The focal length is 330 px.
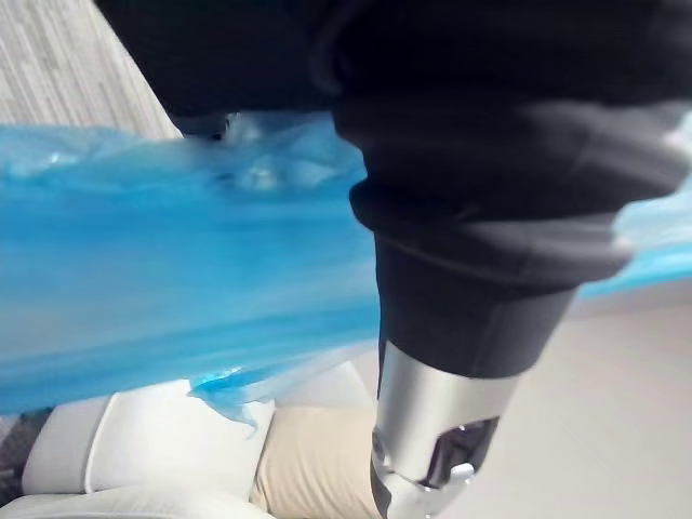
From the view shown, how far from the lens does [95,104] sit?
93.9 centimetres

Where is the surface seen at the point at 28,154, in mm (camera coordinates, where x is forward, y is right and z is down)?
(96, -97, -34)

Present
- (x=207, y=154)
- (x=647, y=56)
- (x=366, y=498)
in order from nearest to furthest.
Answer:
(x=647, y=56) < (x=207, y=154) < (x=366, y=498)

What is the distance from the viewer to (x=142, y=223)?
0.097 meters

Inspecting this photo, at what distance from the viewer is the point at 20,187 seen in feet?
0.302

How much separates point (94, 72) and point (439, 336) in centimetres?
131.2

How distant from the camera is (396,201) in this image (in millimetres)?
63

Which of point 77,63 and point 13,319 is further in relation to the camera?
point 77,63

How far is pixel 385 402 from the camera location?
0.090 meters

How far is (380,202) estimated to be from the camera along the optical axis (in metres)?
0.065

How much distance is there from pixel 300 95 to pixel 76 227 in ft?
0.261

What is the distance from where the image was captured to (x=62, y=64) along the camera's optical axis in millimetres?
843

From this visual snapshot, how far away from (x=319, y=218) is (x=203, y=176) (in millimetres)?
35

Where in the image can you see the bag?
(163, 285)

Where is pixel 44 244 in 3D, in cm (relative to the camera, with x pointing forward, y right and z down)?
(9.5, -9.1, -0.7)

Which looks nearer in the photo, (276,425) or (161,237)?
(161,237)

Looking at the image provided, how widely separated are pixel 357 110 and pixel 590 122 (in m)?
0.036

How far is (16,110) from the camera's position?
0.710m
